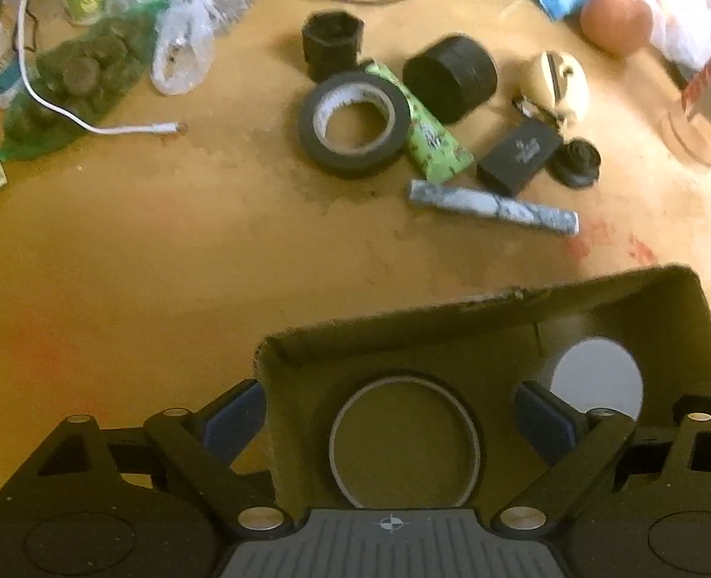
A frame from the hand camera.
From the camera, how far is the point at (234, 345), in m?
About 0.229 metres.
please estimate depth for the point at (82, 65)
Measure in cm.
About 23.8 centimetres.
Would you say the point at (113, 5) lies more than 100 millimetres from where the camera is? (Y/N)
Y.
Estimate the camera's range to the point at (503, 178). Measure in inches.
About 10.1 inches.
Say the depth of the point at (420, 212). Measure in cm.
About 26.1 centimetres.
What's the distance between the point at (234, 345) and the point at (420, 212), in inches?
About 5.2 inches.
